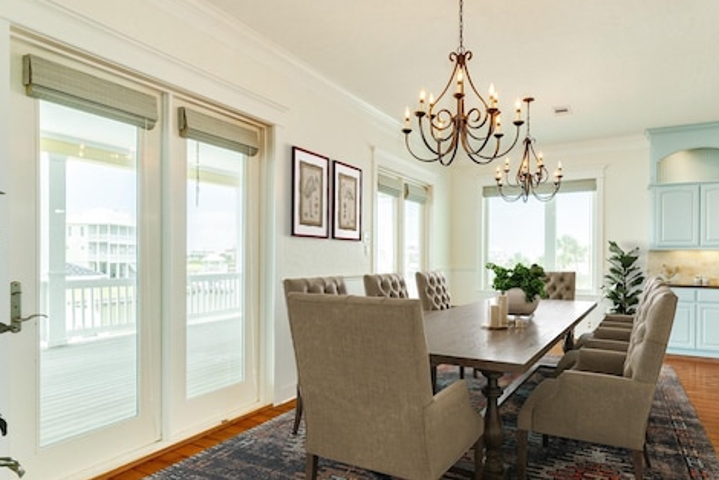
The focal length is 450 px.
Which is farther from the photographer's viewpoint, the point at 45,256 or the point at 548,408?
the point at 45,256

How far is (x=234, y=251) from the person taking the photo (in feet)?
11.4

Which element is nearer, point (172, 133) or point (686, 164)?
point (172, 133)

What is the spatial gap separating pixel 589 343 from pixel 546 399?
1.37 metres

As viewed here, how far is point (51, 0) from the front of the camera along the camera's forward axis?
2.35 metres

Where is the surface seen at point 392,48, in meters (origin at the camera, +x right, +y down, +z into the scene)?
(0.26, -1.43, 3.41)

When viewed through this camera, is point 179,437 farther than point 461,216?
No

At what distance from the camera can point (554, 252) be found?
19.9 feet

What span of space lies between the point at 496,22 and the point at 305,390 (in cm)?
258

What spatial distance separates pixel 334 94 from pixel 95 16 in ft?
6.86

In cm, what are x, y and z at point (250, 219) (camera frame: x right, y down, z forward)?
(-81, -15, 356)

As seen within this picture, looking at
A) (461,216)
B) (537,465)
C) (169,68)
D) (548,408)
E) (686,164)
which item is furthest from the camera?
(461,216)

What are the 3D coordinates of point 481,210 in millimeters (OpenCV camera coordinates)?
(1856, -446, 6654)

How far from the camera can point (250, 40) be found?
3385mm

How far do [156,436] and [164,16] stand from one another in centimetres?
253

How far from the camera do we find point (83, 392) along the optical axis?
99.9 inches

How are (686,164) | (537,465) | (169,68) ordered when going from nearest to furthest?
1. (537,465)
2. (169,68)
3. (686,164)

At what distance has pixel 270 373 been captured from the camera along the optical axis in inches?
142

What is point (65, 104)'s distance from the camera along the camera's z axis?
8.19 feet

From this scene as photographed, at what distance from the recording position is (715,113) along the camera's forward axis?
4594mm

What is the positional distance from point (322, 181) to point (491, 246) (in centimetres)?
348

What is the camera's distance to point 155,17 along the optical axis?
2.83 metres

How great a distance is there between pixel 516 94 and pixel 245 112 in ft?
8.22
